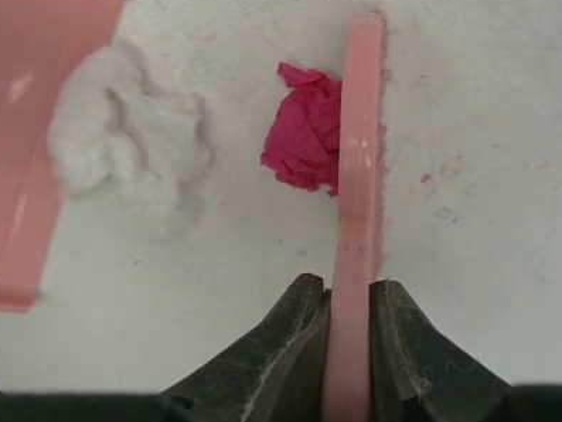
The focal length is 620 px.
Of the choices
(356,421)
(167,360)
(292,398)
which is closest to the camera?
(292,398)

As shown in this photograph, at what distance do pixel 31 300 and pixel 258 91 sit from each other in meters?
0.137

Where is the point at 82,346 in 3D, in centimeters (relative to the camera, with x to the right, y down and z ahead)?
(-9.0, 6.3, 29.6)

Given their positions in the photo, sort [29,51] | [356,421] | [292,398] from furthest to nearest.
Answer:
[29,51] > [356,421] > [292,398]

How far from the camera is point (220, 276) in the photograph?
0.288 metres

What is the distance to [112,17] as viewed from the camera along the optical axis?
0.247 m

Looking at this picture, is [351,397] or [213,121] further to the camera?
[213,121]

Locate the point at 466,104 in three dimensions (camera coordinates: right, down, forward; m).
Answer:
(0.083, -0.048, 0.267)

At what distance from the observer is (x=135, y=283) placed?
0.287m

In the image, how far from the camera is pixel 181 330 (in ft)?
0.974

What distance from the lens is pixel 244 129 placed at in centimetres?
26.5

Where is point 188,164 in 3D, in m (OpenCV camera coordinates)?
(-0.038, -0.020, 0.269)

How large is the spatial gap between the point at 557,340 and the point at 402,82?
0.549ft

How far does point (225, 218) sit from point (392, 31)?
108 millimetres

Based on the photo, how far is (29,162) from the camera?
0.265m

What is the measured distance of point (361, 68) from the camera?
0.167 m

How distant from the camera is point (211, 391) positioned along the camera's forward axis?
7.9cm

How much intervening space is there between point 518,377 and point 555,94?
15.5cm

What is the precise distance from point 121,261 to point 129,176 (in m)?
0.040

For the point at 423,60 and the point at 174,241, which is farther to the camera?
the point at 174,241

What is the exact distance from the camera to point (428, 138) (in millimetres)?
271

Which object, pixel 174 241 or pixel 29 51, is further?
pixel 174 241
